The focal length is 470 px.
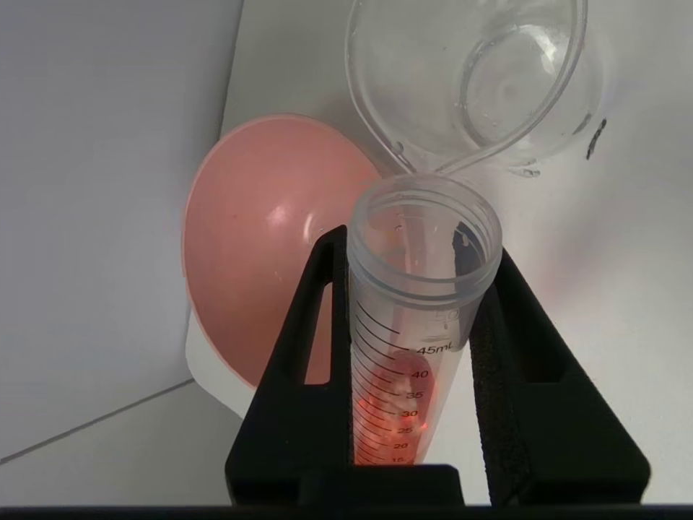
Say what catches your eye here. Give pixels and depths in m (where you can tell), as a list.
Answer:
- beaker (472, 80)
- graduated tube (413, 311): 0.096 m

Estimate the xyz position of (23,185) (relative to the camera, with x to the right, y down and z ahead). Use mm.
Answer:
(-176, -40, 259)

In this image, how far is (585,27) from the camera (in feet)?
0.716

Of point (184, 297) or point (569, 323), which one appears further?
point (184, 297)

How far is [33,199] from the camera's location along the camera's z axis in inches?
10.48

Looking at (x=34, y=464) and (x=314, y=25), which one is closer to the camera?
(x=314, y=25)

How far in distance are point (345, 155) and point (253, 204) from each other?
79 mm

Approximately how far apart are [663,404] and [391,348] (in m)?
0.195

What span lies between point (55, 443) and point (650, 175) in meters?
0.411

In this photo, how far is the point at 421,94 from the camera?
0.266m

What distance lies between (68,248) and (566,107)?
29.7cm

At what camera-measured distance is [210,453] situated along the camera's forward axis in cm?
51.7

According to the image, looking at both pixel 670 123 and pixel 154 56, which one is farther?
pixel 154 56

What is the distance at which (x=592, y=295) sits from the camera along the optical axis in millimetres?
234

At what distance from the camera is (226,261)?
0.297m

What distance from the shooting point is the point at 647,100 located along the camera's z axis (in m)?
0.209

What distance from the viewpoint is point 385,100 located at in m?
0.279

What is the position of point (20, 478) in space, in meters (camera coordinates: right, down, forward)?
(-0.223, 0.150, 0.327)
